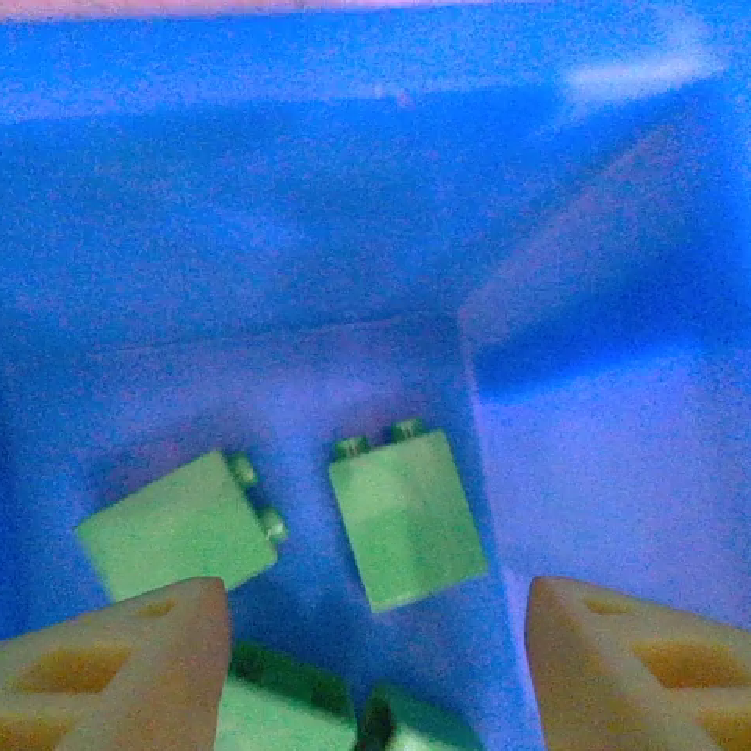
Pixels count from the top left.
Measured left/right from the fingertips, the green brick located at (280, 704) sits 2 cm to the left.
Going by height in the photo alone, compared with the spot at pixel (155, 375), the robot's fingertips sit lower.
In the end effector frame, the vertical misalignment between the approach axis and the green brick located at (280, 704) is 5 cm down.
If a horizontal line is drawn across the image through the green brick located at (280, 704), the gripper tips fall above it.
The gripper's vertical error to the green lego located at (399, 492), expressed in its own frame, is 2 cm down.
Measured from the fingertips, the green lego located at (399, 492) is 6 cm away.
